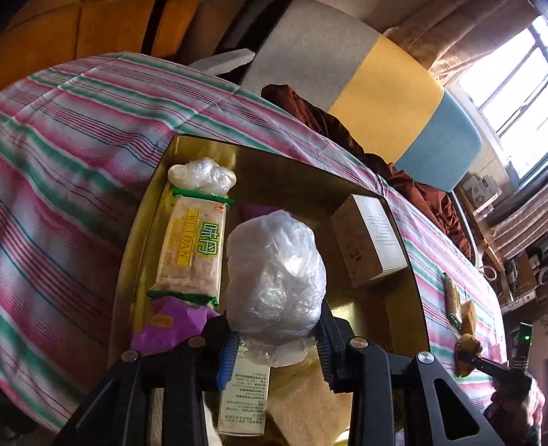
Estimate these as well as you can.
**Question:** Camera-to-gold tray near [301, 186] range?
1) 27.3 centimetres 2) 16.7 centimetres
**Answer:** 1

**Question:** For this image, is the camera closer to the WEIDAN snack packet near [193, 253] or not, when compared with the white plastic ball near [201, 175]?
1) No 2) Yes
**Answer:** 2

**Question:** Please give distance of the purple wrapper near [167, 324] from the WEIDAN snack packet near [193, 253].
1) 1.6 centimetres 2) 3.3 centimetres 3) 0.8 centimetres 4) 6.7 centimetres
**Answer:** 4

